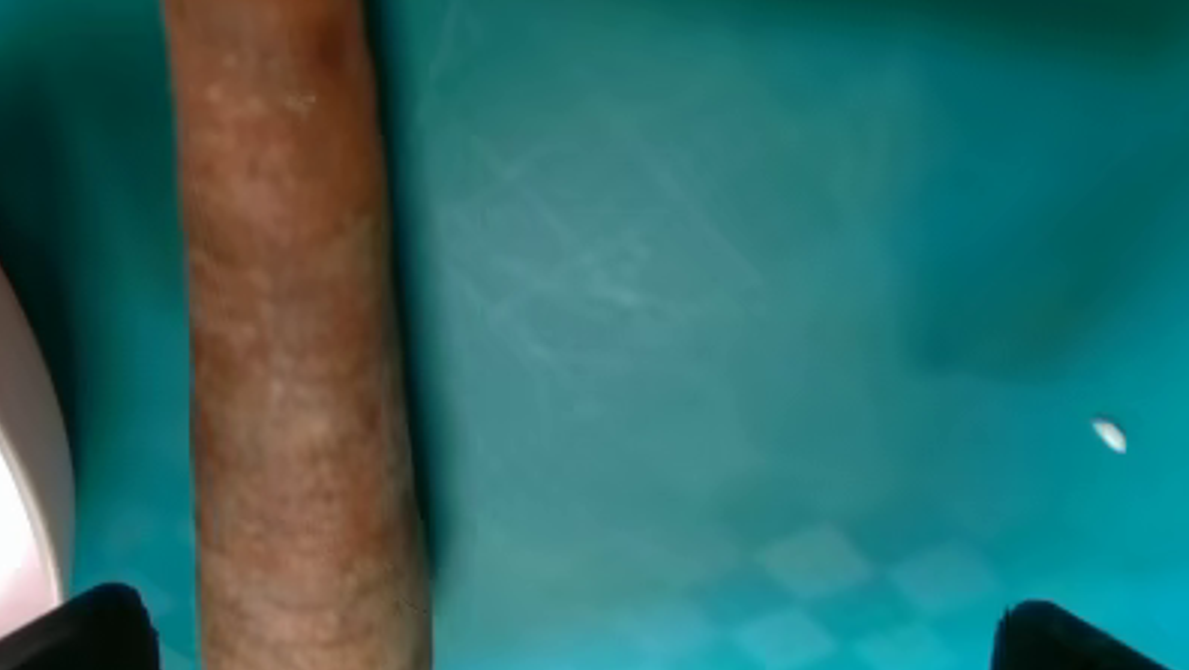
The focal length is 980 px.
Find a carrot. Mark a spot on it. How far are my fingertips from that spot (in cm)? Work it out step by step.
Where the fingertips would meet: at (568, 640), depth ≈ 9.5 cm
Carrot: at (316, 626), depth ≈ 10.7 cm
Forward = object depth − fingertip depth = 10.7 − 9.5 = 1.2 cm
Right of the fingertips ≈ -2.8 cm
Down from the fingertips ≈ 0.3 cm
Total distance = √(forward² + right² + down²) = √(1.2² + (-2.8)² + 0.3²) = 3.1 cm
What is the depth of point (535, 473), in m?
0.12
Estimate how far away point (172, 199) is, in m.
0.10
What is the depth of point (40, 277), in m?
0.11
